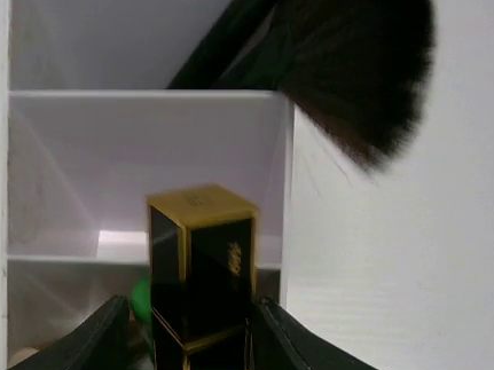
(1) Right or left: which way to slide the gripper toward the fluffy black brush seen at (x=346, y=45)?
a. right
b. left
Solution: a
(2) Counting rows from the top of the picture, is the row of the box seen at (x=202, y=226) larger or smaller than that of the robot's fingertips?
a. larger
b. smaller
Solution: b
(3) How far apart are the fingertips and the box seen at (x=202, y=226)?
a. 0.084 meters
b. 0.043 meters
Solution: b
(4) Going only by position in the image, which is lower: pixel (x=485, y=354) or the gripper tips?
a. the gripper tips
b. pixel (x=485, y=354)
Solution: b
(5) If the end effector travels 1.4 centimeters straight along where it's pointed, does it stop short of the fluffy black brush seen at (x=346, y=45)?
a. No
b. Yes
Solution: b
